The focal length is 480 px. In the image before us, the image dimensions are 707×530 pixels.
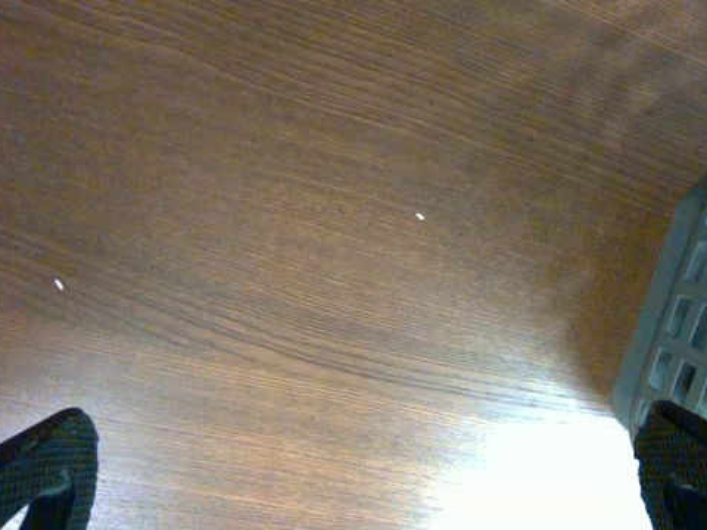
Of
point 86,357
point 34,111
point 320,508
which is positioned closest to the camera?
point 34,111

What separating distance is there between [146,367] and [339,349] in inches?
4.91

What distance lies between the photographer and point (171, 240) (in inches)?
12.09

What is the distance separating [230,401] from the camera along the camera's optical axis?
0.327m

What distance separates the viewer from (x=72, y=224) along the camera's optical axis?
0.993ft

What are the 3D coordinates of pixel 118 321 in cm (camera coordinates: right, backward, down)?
(-14.8, -31.4, 3.6)

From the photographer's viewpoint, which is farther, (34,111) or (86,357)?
(86,357)

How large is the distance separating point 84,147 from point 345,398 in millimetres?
225

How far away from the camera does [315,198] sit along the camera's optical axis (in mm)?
307

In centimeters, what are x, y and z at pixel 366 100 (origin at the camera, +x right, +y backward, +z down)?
(0.8, -29.9, -10.2)

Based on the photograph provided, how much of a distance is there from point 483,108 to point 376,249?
0.377 ft

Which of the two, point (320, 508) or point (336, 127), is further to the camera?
point (320, 508)

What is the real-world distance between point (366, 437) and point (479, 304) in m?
0.124

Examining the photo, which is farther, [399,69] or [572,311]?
[572,311]

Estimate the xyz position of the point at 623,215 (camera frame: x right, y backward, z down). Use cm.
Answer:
(19.0, -32.0, -3.5)

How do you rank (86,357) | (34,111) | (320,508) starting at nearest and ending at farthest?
1. (34,111)
2. (86,357)
3. (320,508)

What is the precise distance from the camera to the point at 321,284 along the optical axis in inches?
12.47

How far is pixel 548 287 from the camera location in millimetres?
326

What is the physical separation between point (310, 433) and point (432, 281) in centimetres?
13.5

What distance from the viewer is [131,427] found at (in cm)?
32.6

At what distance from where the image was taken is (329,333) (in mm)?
323

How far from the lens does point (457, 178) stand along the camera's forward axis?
12.19 inches
